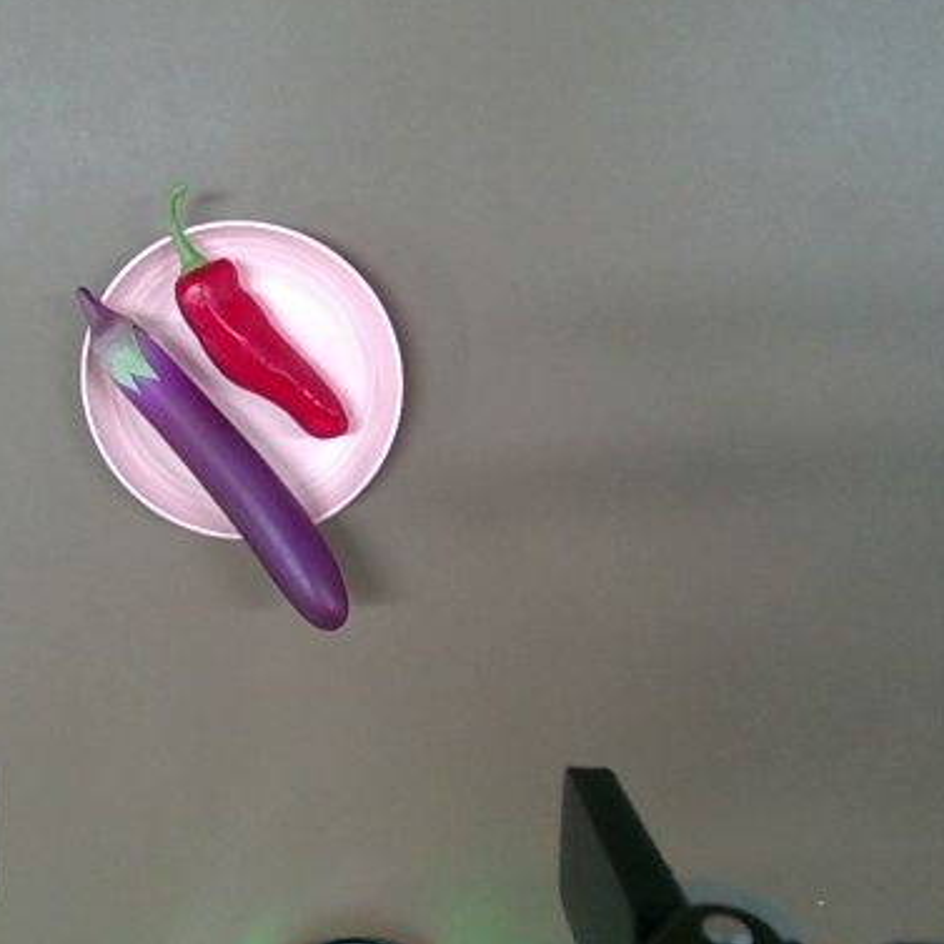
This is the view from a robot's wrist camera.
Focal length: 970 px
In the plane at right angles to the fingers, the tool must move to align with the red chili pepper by 0.04m to the left and 0.09m up.
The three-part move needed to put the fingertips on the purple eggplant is 0.05m to the left, 0.02m up and 0.42m forward.
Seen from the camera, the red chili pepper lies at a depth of 0.57m.
